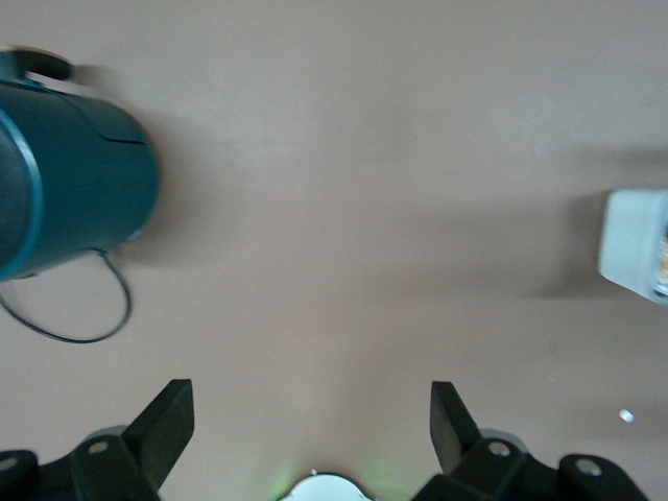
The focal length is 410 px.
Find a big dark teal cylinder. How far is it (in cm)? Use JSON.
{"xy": [85, 185], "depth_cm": 45.4}
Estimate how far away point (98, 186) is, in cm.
47.8
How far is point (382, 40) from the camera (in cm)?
58.3
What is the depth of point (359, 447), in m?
0.719
